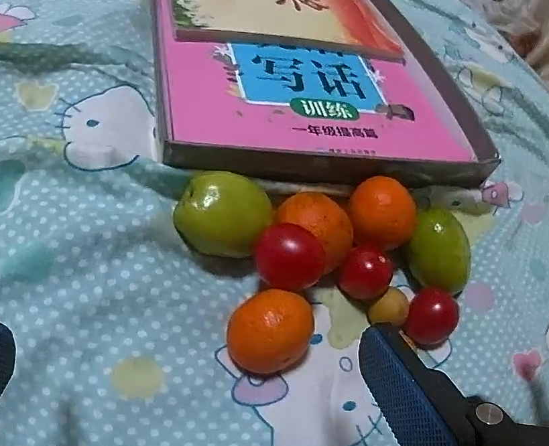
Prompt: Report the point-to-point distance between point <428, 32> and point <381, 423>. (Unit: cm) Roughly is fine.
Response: around 39cm

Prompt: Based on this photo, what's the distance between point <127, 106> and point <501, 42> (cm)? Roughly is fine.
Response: around 49cm

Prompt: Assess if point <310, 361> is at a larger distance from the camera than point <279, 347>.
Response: yep

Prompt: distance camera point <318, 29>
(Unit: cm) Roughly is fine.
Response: around 31cm

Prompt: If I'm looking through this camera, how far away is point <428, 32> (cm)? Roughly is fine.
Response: around 40cm

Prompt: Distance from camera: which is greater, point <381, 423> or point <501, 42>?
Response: point <501, 42>

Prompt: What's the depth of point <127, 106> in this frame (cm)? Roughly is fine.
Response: around 22cm

